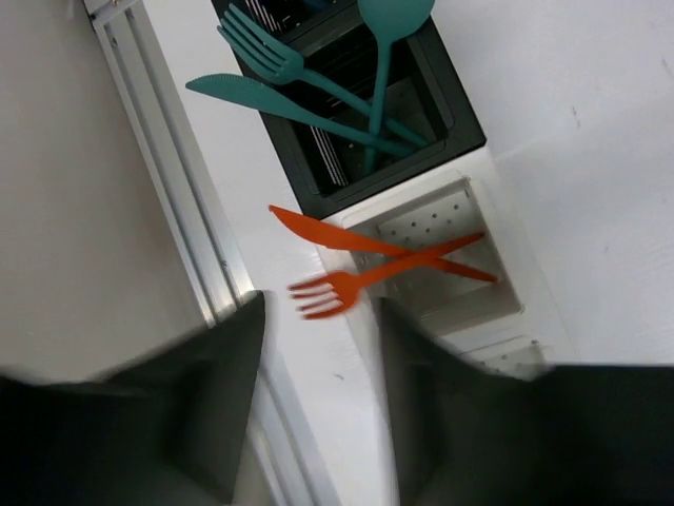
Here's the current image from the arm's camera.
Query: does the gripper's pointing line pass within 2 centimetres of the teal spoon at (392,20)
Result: no
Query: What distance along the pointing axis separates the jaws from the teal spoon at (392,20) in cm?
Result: 14.1 centimetres
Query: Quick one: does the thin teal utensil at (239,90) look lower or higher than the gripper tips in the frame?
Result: higher
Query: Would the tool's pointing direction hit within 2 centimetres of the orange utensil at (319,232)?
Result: no
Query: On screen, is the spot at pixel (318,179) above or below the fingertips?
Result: above
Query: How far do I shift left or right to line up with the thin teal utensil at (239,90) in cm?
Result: left 4.5 centimetres
